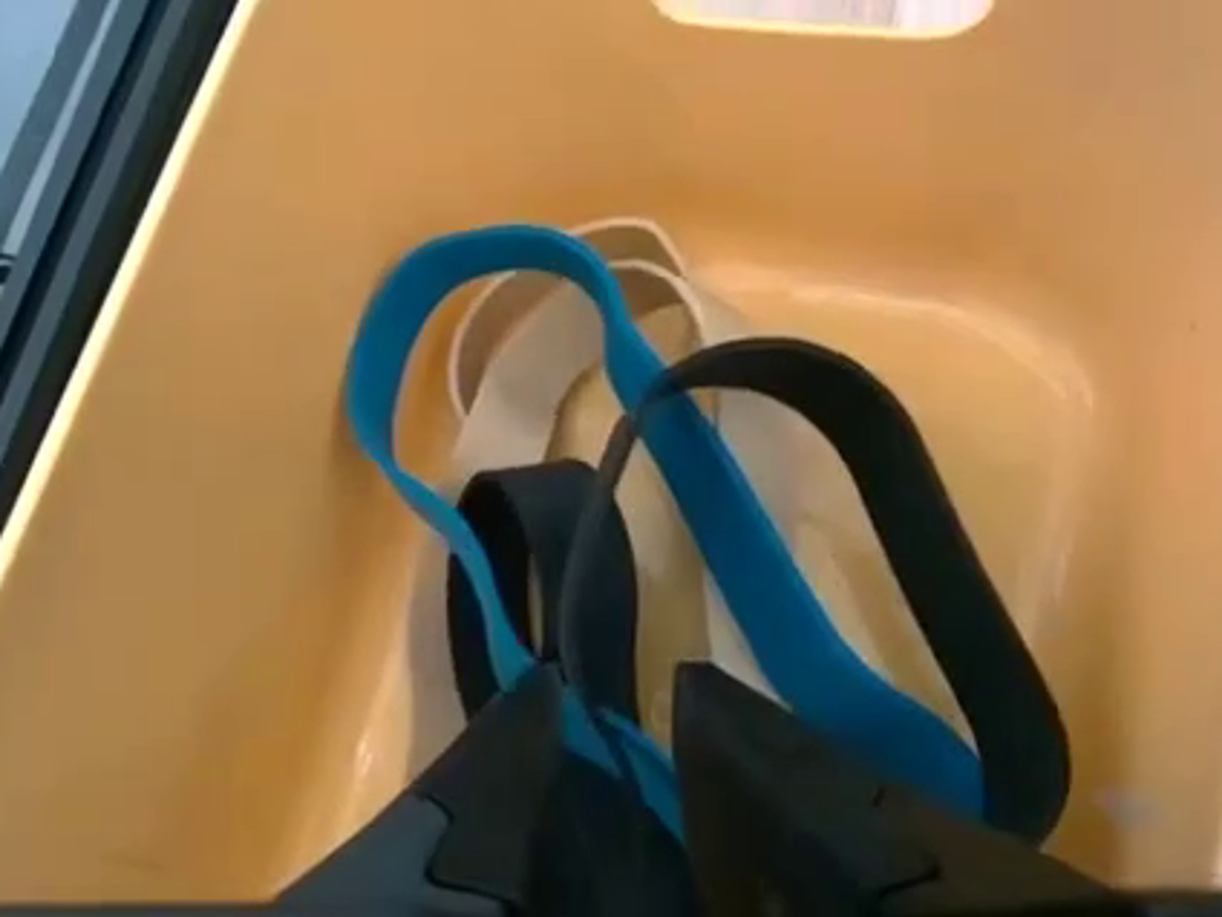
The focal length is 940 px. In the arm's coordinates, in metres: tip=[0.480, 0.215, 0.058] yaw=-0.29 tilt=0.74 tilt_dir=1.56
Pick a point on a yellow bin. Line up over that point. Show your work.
Yellow bin: pixel (1064, 203)
Going straight down, the gripper lands at: (643, 728)
Gap right in the image ≈ 0.068 m
Gap up in the image ≈ 0.075 m
Image right, in the arm's axes = (cos(yaw), sin(yaw)) = (cos(-0.29), sin(-0.29)) = (0.958, -0.286)
Image up, in the arm's axes = (-sin(yaw), cos(yaw)) = (0.286, 0.958)
Move = gap right · image right + gap up · image up = 0.068 · (0.958, -0.286) + 0.075 · (0.286, 0.958) = (0.087, 0.052) m
New position = tip + move = (0.480, 0.215) + (0.087, 0.052) = (0.567, 0.267) m
Distance to move = √(0.087² + 0.052²) = 0.101 m
Lined up to begin with (within 0.02 m)? 0.101 ≥ 0.02, so no
